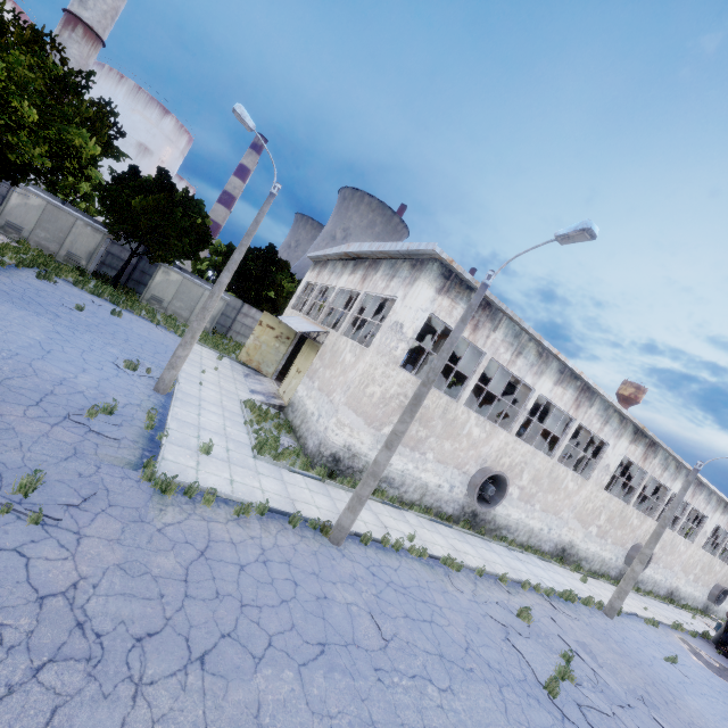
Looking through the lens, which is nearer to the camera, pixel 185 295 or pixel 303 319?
pixel 303 319

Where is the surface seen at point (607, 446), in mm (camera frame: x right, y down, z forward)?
(15019, 5076, 22406)

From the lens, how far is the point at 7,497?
20.0 ft

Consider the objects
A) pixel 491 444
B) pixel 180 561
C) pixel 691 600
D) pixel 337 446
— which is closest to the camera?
pixel 180 561

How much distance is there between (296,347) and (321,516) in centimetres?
2205

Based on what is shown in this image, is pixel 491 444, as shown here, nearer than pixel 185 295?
Yes

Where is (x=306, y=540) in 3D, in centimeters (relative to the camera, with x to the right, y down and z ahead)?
(-154, 475, 978)

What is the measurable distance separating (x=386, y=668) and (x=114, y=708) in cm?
482

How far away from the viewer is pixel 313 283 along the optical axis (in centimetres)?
2834

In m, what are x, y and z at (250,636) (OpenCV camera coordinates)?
(-1.92, 4.61, 6.16)

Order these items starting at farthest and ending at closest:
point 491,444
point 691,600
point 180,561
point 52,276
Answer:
point 691,600 → point 52,276 → point 491,444 → point 180,561

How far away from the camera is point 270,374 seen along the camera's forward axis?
83.2 feet

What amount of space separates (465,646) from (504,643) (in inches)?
79.6

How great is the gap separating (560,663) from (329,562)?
743cm

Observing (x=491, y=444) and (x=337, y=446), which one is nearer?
(x=337, y=446)

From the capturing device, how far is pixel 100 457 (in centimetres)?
834

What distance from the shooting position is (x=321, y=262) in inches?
1134

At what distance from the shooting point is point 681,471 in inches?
1054

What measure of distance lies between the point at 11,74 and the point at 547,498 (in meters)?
29.8

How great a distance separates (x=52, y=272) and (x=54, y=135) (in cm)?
793

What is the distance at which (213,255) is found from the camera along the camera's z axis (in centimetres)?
3950

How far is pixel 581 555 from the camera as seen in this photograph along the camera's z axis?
79.6 feet

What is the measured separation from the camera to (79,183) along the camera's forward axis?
3372 centimetres
